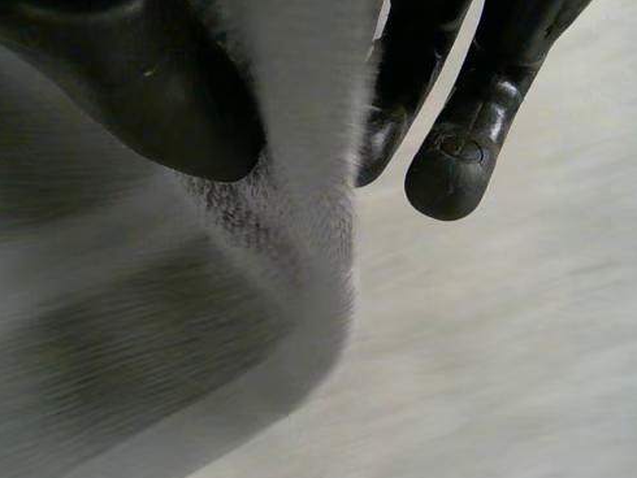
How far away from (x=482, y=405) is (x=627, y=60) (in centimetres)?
40.1

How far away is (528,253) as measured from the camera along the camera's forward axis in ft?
1.807

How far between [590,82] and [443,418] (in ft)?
1.271

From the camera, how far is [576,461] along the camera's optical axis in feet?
1.871

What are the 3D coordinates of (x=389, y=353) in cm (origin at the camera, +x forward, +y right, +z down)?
(52.1, 7.0, 11.5)

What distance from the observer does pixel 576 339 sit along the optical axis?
567 millimetres

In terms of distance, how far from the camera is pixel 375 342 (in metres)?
0.519

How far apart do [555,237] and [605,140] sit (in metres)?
0.119

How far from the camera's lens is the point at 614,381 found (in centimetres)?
57.8

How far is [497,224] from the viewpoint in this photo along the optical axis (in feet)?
1.775

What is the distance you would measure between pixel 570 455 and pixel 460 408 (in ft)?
0.460

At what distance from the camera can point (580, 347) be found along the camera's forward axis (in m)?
0.568

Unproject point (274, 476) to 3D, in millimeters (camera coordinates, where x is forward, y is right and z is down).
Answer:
(490, -42, 225)

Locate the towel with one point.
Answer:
(68, 346)

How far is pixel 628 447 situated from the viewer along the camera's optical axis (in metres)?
0.584
